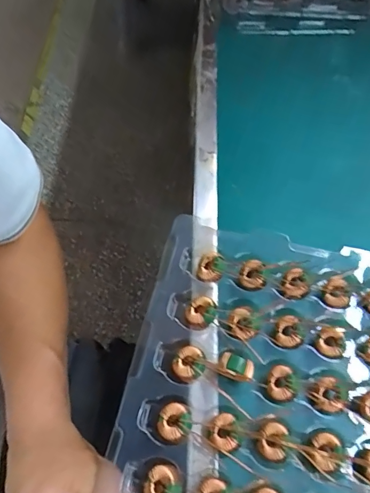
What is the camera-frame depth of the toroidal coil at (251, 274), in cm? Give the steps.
Opposite edges: (251, 259), (251, 290)
Real size across the line of sight ≈ 2.3 cm
Apparent size = 290 − 259 = 31 px
Focal length ≈ 400 px
Distance = focal length × real size ÷ apparent size = 400 × 2.3 ÷ 31 = 29.7 cm
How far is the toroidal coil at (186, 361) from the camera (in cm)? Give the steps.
Opposite edges: (188, 344), (188, 383)
Real size across the line of sight ≈ 2.5 cm
Apparent size = 383 − 344 = 39 px
Distance = focal length × real size ÷ apparent size = 400 × 2.5 ÷ 39 = 25.6 cm
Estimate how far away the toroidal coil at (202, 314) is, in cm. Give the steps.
Opposite edges: (199, 296), (199, 329)
Real size across the line of sight ≈ 2.3 cm
Apparent size = 329 − 296 = 33 px
Distance = focal length × real size ÷ apparent size = 400 × 2.3 ÷ 33 = 27.9 cm
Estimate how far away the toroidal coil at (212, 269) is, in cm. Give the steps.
Opposite edges: (210, 252), (210, 282)
Real size across the line of sight ≈ 2.2 cm
Apparent size = 282 − 252 = 30 px
Distance = focal length × real size ÷ apparent size = 400 × 2.2 ÷ 30 = 29.3 cm
